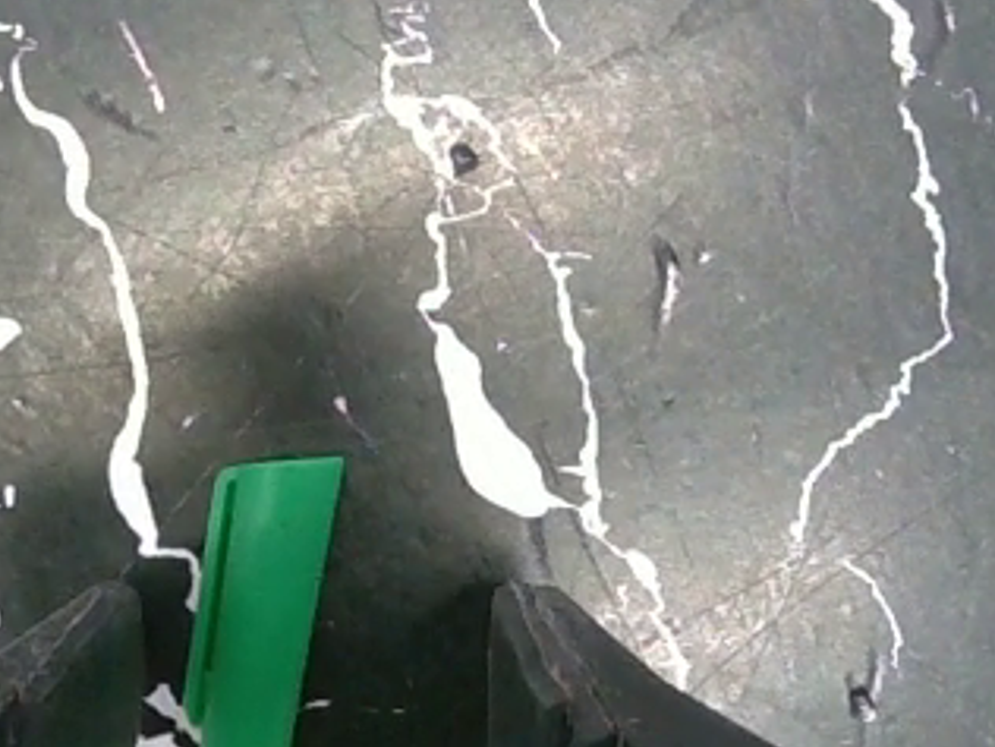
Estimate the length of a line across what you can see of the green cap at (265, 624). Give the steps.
Real size ≈ 1.3 cm
Edge pixels: (200, 612), (309, 633)
Apparent size = sqrt((309 - 200)^2 + (633 - 612)^2) = 111 px
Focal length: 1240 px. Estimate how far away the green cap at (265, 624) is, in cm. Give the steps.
Depth = focal length * real size / apparent size = 1240 * 1.3 / 111 = 14.5 cm
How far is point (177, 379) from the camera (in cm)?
15.1
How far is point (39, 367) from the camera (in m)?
0.15
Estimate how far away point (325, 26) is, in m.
0.15
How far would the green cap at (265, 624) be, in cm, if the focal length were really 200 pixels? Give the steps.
Depth = focal length * real size / apparent size = 200 * 1.3 / 111 = 2.3 cm
